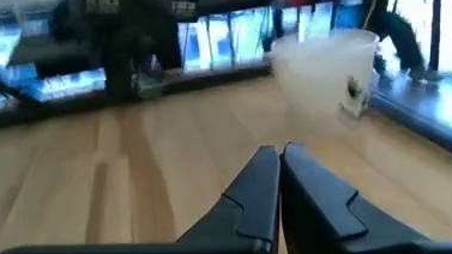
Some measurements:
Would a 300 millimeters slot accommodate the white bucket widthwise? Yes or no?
yes
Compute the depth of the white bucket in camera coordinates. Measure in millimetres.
487 millimeters
